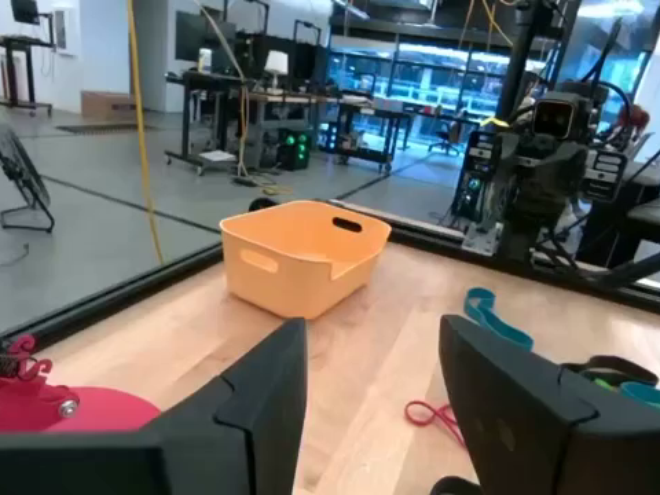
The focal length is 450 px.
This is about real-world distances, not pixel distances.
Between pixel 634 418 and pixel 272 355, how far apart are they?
0.056 meters

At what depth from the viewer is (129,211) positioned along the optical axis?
123.14 inches

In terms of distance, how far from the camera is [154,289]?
472 mm

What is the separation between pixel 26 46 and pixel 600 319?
6.111m

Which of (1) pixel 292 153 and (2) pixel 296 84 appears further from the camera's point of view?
(1) pixel 292 153

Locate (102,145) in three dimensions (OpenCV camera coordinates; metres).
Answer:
(-2.495, -1.123, 4.859)

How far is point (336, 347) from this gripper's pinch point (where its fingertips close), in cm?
33.1

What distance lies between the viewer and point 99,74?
5.471 metres

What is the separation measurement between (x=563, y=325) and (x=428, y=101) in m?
4.611

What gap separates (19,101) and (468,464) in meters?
6.357

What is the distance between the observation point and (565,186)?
499 mm

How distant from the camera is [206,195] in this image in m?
3.683

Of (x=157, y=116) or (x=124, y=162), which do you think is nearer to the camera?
(x=124, y=162)

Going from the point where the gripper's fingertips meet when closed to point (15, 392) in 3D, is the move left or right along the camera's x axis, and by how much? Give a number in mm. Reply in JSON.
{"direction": "left", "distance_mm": 157}

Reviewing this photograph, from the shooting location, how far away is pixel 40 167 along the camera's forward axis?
3.750 m

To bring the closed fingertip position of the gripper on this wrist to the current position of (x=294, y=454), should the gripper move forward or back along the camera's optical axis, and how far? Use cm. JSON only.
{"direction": "back", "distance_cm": 2.1}

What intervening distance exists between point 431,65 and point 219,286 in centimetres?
475.8

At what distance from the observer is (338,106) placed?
4.984m

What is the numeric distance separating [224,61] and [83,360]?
4.403m

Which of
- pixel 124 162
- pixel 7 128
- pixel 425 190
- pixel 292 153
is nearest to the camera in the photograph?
pixel 7 128

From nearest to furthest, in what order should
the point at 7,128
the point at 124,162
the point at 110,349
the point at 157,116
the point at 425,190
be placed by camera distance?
the point at 110,349 < the point at 7,128 < the point at 124,162 < the point at 425,190 < the point at 157,116

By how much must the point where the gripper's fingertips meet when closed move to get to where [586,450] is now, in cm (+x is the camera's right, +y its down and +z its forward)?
(2.2, 0.5, -5.5)

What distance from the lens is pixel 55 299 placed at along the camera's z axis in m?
1.939

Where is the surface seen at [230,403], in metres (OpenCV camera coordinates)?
(-0.014, 0.023, 0.064)

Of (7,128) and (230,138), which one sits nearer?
(7,128)

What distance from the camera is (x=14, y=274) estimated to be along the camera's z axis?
207.5 cm

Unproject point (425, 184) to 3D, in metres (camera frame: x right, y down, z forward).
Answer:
(1.044, -0.685, 4.885)
